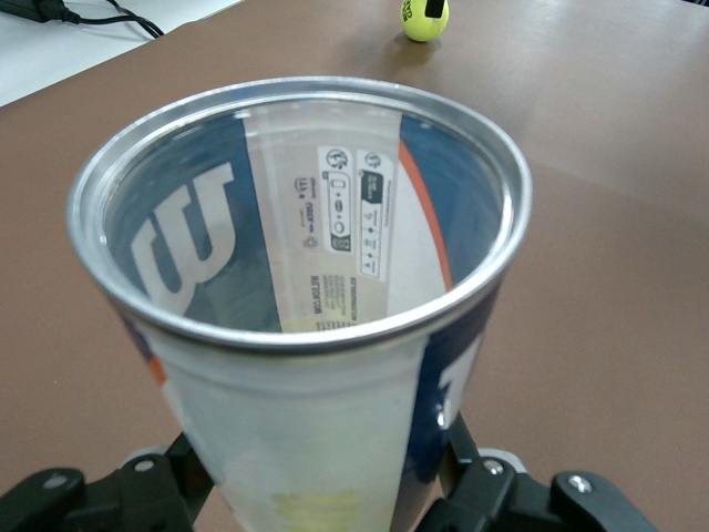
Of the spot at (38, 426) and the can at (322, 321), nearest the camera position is the can at (322, 321).
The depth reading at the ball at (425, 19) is 0.57 m.
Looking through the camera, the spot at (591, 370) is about 0.29 m away.
